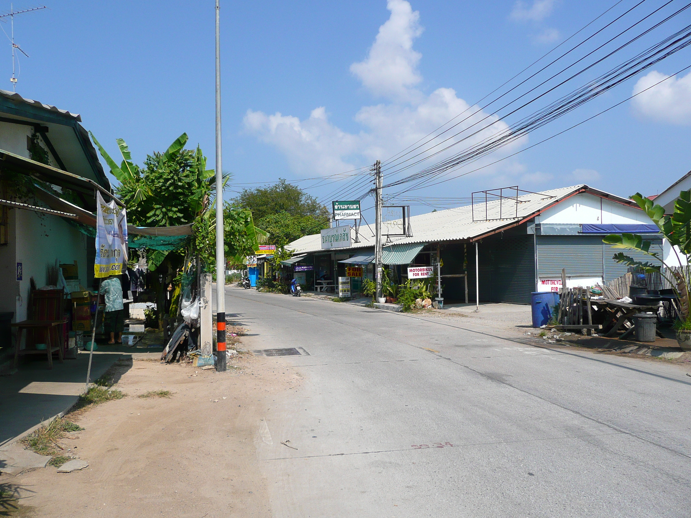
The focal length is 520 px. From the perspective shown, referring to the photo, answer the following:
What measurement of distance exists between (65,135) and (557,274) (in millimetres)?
20210

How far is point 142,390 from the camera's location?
27.5 ft

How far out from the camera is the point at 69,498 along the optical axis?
438cm

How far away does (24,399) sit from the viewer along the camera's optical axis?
277 inches

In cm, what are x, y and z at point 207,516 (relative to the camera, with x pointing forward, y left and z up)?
(413, 109, -204)

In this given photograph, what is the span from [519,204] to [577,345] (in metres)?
15.3

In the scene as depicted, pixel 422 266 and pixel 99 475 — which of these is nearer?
pixel 99 475

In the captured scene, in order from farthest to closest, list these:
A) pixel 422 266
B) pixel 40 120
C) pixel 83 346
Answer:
pixel 422 266
pixel 83 346
pixel 40 120

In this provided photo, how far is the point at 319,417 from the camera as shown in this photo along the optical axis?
22.5 feet

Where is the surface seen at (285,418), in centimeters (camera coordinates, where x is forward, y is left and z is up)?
(687, 79, -210)

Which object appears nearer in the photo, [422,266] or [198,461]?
[198,461]

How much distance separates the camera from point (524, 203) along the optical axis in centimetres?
2698

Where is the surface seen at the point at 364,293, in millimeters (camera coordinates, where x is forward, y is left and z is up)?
(28696, -1046, -1909)

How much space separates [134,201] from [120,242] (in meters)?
4.25

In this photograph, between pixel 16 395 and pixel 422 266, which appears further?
pixel 422 266

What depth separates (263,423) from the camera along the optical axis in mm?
6673

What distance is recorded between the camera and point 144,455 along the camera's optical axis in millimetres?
5444

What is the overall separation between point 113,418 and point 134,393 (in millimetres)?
1374

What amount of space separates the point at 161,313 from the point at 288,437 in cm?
1111

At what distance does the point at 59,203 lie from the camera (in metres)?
8.77

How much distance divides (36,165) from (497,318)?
16.2 meters

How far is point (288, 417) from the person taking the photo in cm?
689

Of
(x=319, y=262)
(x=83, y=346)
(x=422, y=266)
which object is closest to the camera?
(x=83, y=346)
